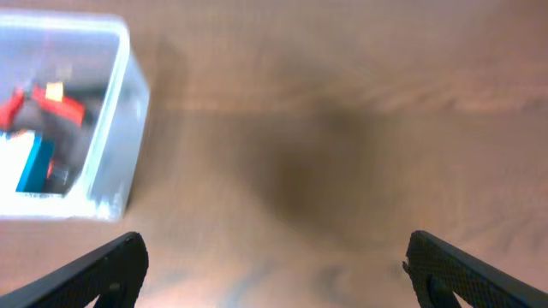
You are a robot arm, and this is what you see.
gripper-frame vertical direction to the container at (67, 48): up
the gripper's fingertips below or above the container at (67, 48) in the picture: below
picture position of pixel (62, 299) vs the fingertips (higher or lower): lower
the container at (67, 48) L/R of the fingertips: left
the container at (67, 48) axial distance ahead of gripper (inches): 10.0
